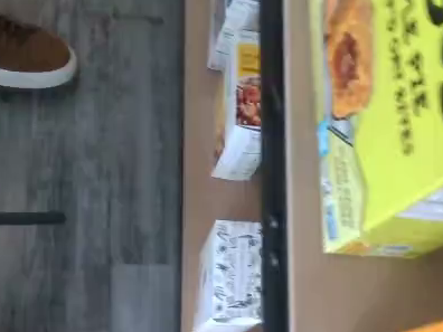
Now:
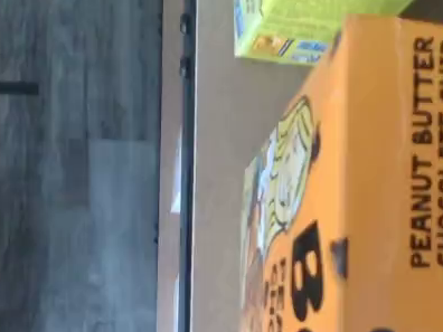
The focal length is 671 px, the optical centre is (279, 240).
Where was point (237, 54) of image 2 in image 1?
[326, 251]
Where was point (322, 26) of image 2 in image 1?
[410, 238]
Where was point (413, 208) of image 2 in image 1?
out of view
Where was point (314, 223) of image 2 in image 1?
out of view
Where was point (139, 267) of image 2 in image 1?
out of view
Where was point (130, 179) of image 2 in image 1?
[151, 302]
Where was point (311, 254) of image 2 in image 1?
out of view
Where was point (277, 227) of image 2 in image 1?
out of view
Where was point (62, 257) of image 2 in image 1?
out of view
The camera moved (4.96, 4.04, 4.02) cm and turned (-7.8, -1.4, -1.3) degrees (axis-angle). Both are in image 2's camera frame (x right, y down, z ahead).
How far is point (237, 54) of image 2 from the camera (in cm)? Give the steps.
In image 1: (326, 251)
Lens distortion: small
Corrected for the turn = (326, 251) rotated by (7.8, 1.4, 1.3) degrees = (344, 160)
Parallax in x = 344 - 237 = 107 px
Pixels from centre = 344 - 279 = 65 px
Depth = (focal length * move right - pixels from centre * move ahead) / parallax = (671 * 4.96 - 65 * 4.02) / 107 = (3328.16 - 261.3) / 107 = 3066.86 / 107 = 28.7 cm
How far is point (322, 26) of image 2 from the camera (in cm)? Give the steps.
In image 1: (410, 238)
Lens distortion: small
Corrected for the turn = (410, 238) rotated by (7.8, 1.4, 1.3) degrees = (430, 149)
Parallax in y = 149 - 26 = 123 px
Pixels from centre = 149 - 240 = -91 px
Depth = (focal length * move down - pixels from centre * move ahead) / parallax = (671 * 4.04 - (-91) * 4.02) / 123 = (2710.84 - (-365.82)) / 123 = 3076.66 / 123 = 25.0 cm
